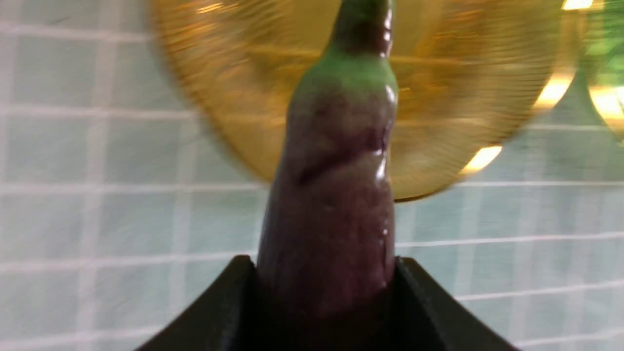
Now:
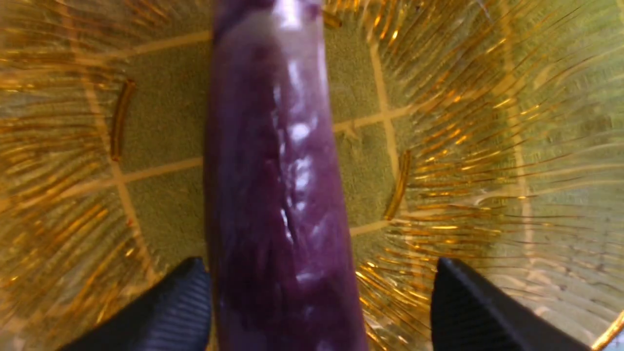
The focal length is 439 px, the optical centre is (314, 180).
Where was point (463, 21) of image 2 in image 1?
out of view
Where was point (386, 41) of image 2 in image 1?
out of view
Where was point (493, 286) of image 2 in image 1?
on the gripper
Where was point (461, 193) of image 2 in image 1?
[441, 57]
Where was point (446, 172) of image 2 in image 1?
[435, 42]
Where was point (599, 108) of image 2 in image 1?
[518, 20]
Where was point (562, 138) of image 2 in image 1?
[498, 34]
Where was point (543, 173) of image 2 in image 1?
[486, 53]
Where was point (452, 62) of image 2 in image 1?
out of view
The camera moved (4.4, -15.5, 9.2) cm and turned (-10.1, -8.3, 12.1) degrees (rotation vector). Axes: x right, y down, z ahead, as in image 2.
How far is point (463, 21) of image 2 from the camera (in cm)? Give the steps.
Same point in image 1: out of view, so can't triangulate
Depth by eye ≈ 15.2 cm
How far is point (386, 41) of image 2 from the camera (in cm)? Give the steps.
Same point in image 1: out of view, so can't triangulate
Depth by eye ≈ 15.1 cm
